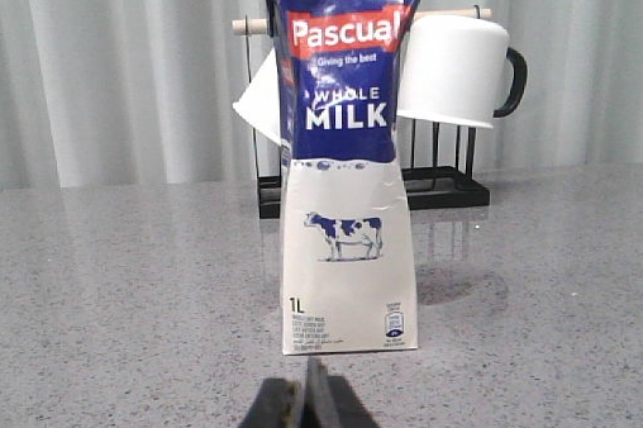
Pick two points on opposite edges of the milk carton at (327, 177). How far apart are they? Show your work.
Physical size: about 5.7 cm
Edge pixels: (284, 177), (401, 177)
Size in pixels = 401 - 284 = 117 px
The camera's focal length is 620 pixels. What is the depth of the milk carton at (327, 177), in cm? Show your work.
Distance = focal length * physical size / size in pixels = 620 * 5.7 / 117 = 30.2 cm
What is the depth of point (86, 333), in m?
0.38
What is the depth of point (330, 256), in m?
0.31
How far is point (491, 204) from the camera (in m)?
0.62
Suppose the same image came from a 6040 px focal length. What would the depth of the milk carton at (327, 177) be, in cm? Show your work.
Distance = focal length * physical size / size in pixels = 6040 * 5.7 / 117 = 294.3 cm
